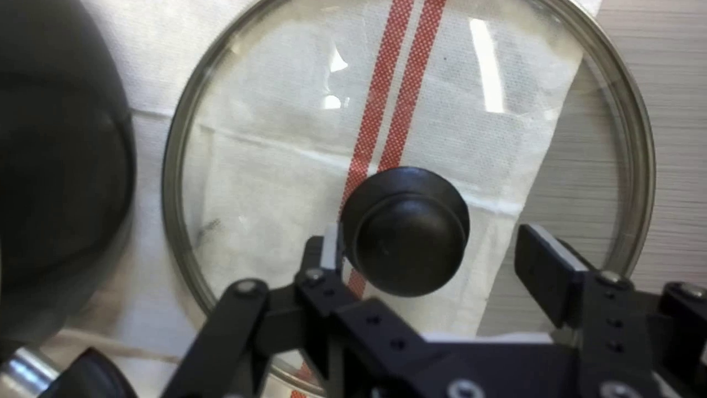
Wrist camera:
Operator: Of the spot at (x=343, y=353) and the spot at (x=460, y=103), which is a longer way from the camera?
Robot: The spot at (x=460, y=103).
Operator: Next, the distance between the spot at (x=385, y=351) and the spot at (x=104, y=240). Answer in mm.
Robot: ~163 millimetres.
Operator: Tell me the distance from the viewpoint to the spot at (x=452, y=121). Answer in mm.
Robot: ~204 millimetres.
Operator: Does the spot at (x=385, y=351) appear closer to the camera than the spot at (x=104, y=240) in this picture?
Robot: Yep.
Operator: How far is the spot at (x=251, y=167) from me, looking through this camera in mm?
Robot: ~214 millimetres.
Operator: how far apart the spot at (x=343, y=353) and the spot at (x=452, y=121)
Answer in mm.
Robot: ~140 millimetres.
